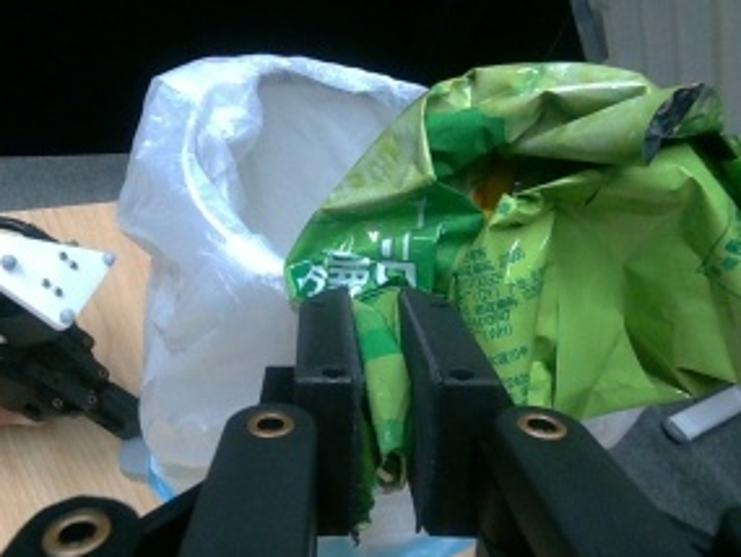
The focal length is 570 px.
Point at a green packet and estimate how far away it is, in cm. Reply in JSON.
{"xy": [643, 258], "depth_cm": 11.3}
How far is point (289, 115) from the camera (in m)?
0.301
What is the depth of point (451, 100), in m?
0.120
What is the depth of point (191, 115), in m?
0.217
